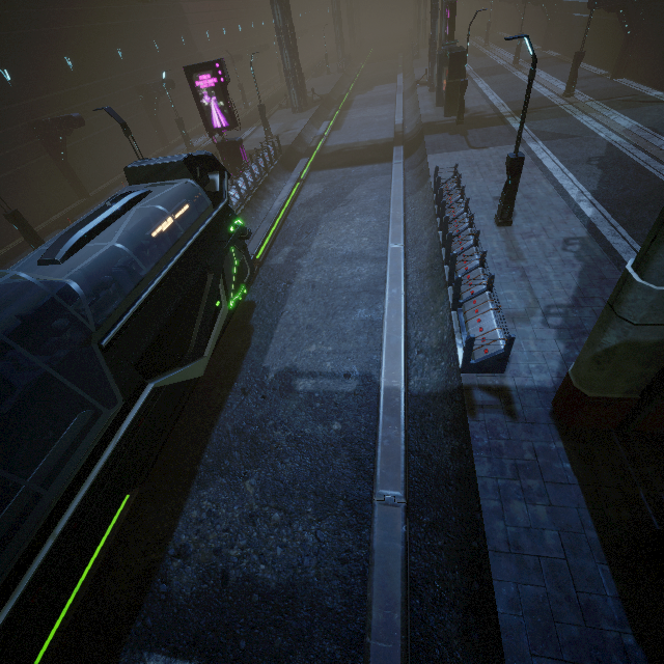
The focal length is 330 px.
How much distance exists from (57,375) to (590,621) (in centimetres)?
902

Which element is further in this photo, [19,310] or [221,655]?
[19,310]

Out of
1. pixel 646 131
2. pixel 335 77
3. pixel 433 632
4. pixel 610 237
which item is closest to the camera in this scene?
pixel 433 632

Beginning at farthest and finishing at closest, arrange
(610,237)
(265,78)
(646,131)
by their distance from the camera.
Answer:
(265,78), (646,131), (610,237)

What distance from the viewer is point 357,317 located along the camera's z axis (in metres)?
12.1

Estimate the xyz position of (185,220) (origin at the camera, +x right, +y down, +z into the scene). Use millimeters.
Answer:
(-4595, -3491, 10391)

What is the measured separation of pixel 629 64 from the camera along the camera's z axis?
2427 cm

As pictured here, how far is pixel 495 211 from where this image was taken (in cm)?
1378

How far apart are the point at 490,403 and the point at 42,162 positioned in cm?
2971

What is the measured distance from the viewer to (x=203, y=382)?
10992mm

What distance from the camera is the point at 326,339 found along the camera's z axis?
11508 millimetres

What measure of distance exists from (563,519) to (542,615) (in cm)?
157

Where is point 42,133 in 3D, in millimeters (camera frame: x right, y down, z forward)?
(-18615, -12754, 21312)

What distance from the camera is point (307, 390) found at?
33.1 feet

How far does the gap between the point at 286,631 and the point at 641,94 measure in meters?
33.0

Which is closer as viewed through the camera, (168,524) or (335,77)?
(168,524)

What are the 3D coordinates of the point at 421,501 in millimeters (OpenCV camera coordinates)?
(1970, 3724, 7289)

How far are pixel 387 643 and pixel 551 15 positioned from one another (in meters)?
53.5

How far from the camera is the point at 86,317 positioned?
21.2 ft

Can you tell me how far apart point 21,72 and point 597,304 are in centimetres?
3325

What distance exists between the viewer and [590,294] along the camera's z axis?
9.58 meters

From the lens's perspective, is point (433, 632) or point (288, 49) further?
point (288, 49)

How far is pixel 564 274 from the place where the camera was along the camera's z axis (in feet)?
34.0
